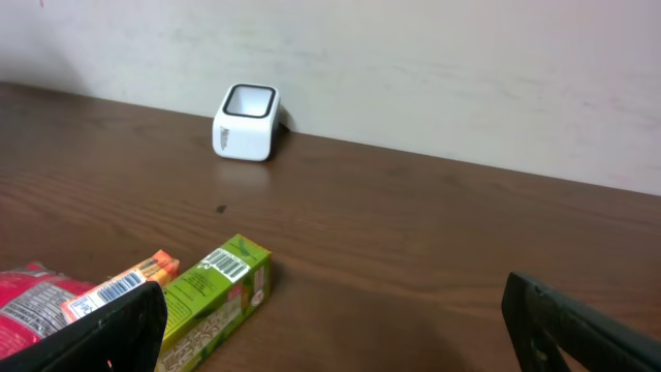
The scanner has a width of 8.9 cm.
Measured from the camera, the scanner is 47.5 cm away.
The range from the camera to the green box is 21.7 cm.
